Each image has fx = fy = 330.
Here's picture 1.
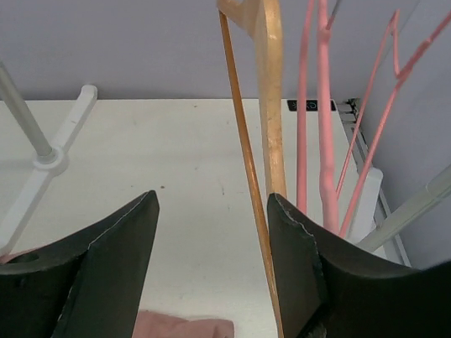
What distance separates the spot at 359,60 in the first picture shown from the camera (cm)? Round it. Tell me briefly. The depth is 68 centimetres.
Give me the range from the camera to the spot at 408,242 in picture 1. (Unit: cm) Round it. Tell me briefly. Somewhere near 62 centimetres.
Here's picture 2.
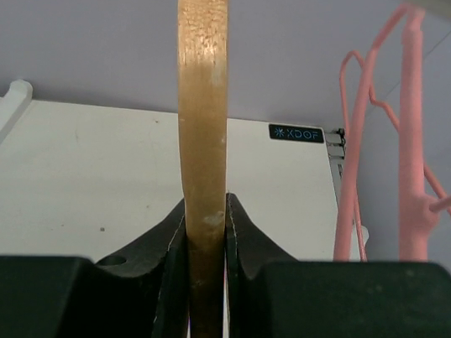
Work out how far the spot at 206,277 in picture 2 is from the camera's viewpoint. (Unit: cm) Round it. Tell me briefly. I'd say 10 centimetres.
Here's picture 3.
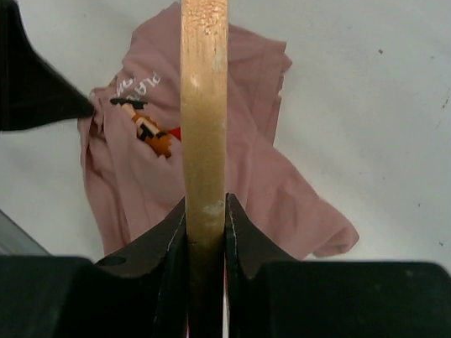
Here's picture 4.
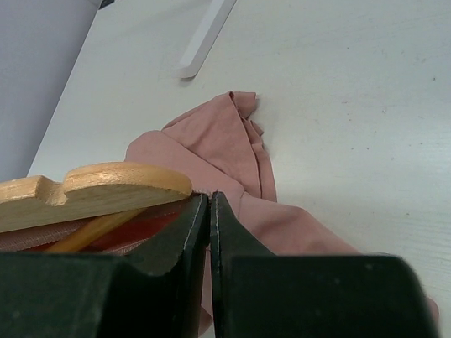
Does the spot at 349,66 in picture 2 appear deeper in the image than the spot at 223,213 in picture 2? yes
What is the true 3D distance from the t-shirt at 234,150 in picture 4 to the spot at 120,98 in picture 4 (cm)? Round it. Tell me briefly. Just about 34 centimetres.
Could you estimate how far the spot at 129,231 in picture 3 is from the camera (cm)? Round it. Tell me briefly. Approximately 36 centimetres.
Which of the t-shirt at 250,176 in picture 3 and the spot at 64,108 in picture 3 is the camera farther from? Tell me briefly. The t-shirt at 250,176 in picture 3, it's more distant.
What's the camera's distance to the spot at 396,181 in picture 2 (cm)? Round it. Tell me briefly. 54 centimetres, roughly.
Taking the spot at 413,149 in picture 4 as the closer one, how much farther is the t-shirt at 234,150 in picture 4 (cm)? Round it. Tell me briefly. Roughly 9 centimetres.
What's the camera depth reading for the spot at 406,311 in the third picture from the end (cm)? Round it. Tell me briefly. 3 centimetres, roughly.
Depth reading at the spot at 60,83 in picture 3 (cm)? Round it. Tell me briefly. It's 27 centimetres away.
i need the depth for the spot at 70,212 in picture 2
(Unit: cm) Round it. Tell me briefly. Roughly 49 centimetres from the viewpoint.
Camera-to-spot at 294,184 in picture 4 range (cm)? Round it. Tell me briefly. Depth: 33 centimetres.
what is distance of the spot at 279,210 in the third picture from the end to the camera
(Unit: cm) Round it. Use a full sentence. The camera is 56 centimetres from the spot at 279,210 in the third picture from the end.
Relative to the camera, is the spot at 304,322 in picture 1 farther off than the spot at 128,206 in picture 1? no
